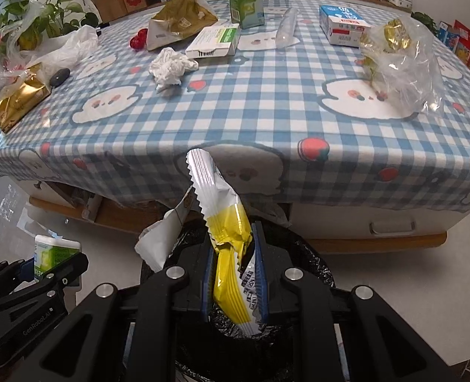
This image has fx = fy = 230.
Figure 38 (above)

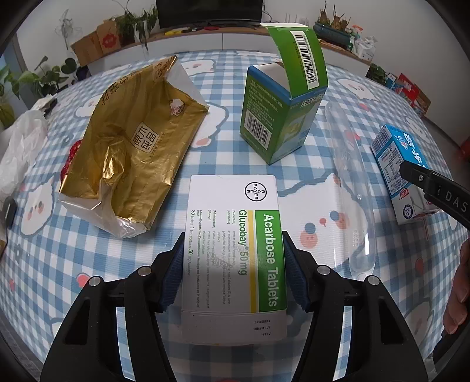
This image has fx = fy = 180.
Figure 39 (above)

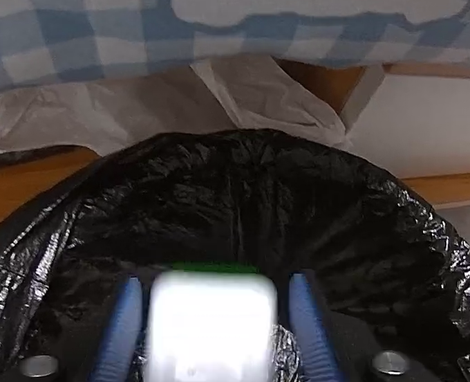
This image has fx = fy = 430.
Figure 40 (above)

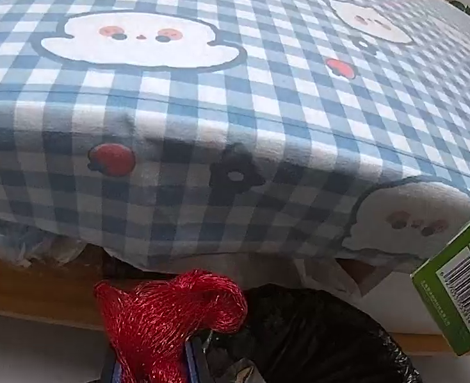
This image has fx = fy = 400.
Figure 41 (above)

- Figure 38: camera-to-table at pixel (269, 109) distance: 8 inches
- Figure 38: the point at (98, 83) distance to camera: 12 inches
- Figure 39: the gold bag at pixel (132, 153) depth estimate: 5 inches
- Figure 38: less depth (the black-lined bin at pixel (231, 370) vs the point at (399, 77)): The point at (399, 77)
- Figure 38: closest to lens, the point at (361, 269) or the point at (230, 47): The point at (230, 47)
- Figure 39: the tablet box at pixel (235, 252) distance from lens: 4 inches
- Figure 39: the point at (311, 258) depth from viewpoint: 3 inches
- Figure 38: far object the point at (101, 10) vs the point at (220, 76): The point at (101, 10)
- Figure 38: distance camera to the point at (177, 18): 13 inches
